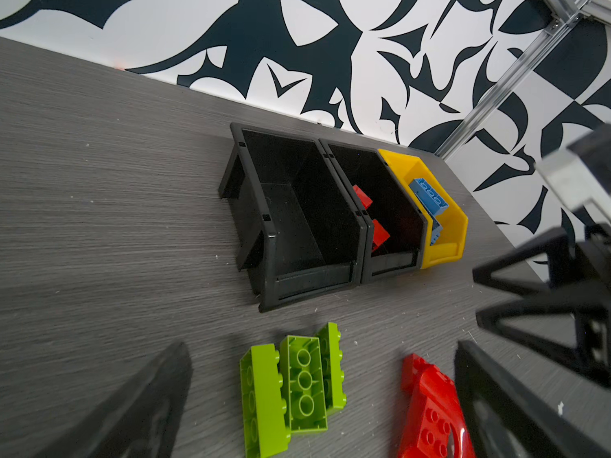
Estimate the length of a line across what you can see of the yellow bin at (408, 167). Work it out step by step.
True size: about 18.5 cm
Opposite edges: (412, 155), (451, 261)
Size in pixels = sqrt((451 - 412)^2 + (261 - 155)^2) = 113 px
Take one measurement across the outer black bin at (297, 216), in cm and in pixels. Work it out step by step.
True size: about 18.3 cm
Opposite edges: (268, 130), (316, 294)
Size in pixels = sqrt((316 - 268)^2 + (294 - 130)^2) = 171 px
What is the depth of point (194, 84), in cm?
49.0
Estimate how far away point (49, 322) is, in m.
0.187
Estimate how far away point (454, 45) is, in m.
0.665
